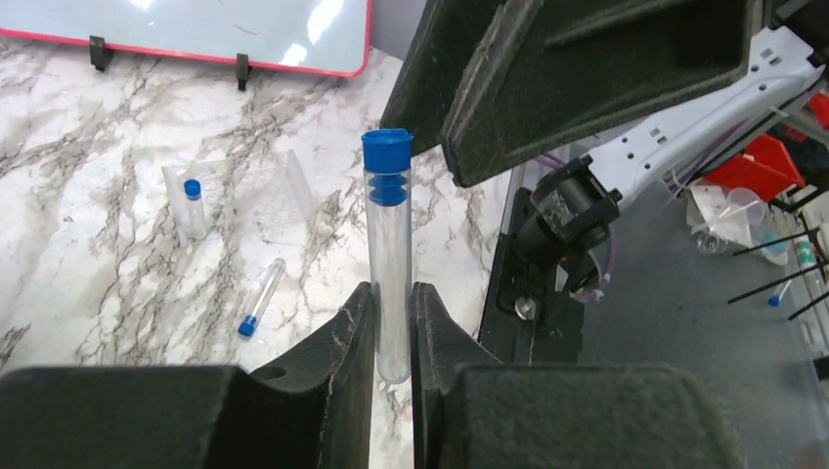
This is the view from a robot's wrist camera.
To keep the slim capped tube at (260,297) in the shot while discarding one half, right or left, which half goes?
right
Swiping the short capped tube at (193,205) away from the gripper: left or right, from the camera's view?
left
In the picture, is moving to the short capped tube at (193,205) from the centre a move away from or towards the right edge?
away from
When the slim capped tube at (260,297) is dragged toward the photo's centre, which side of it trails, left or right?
left
